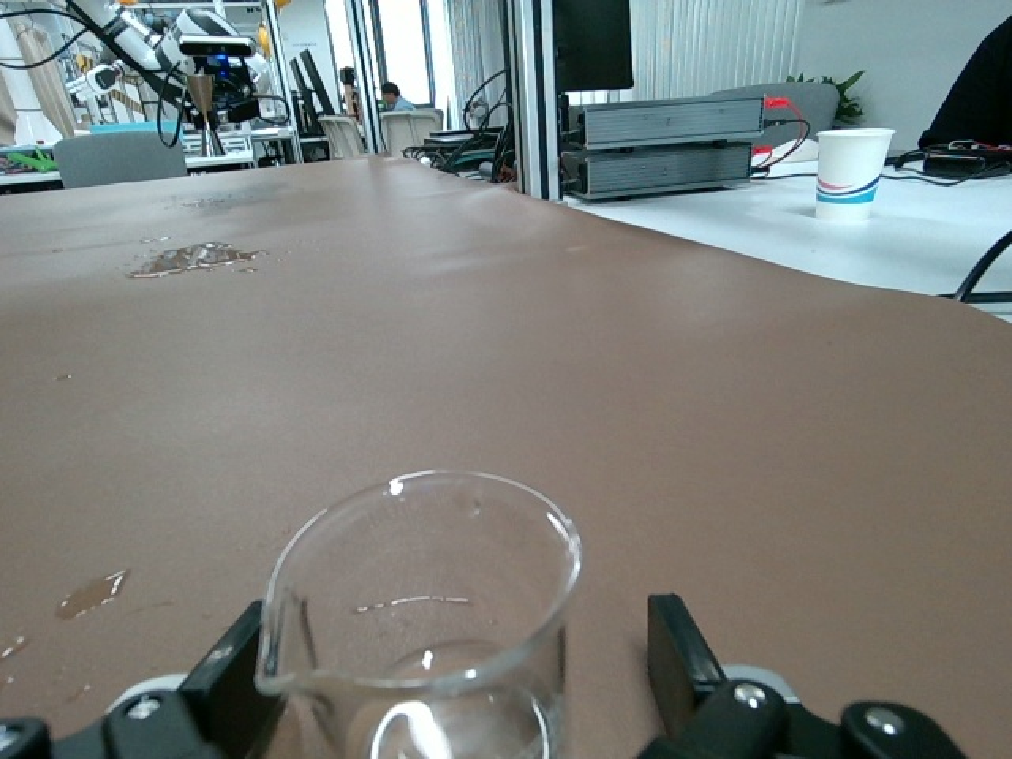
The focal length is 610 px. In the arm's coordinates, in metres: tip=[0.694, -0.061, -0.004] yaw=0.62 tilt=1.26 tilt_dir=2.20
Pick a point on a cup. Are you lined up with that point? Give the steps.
Cup: pixel (419, 593)
Where the gripper would land if it went straight down: (471, 625)
Offset right in the image ≈ -0.016 m
Offset up in the image ≈ 0.012 m
Image right, in the arm's axes = (cos(yaw), sin(yaw)) = (cos(0.62), sin(0.62)) = (0.814, 0.581)
Image up, in the arm's axes = (-sin(yaw), cos(yaw)) = (-0.581, 0.814)
Move = offset right × image right + offset up × image up = -0.016 × (0.814, 0.581) + 0.012 × (-0.581, 0.814) = (-0.020, 0.000) m
New position = tip + move = (0.694, -0.061) + (-0.020, 0.000) = (0.674, -0.061) m
Distance to move = √((-0.020)² + 0.000²) = 0.02000 m
Lined up (within 0.02 m)? 0.02000 ≥ 0.02, so no
